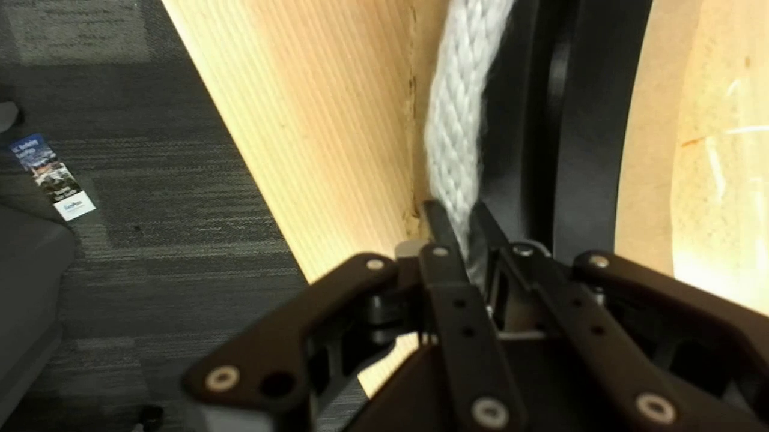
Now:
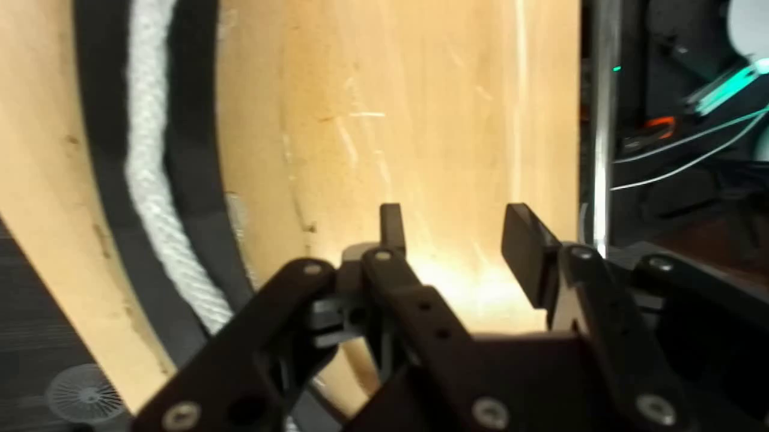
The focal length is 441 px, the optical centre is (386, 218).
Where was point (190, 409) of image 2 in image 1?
on the gripper
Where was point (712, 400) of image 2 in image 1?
on the gripper
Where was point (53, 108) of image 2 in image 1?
[372, 162]
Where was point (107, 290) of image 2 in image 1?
hidden
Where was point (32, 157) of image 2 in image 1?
[346, 220]
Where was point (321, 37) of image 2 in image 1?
[704, 28]
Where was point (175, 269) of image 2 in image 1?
hidden
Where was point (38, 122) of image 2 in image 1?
[356, 179]
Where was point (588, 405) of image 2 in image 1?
on the gripper
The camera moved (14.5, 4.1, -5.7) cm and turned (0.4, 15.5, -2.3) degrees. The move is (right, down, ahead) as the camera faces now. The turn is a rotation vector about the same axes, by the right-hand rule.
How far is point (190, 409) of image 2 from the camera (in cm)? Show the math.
In image 1: it moves with the camera, so can't triangulate
Depth by eye ≈ 7.4 cm
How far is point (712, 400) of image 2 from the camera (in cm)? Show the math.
In image 1: it moves with the camera, so can't triangulate
Depth by eye ≈ 8.0 cm
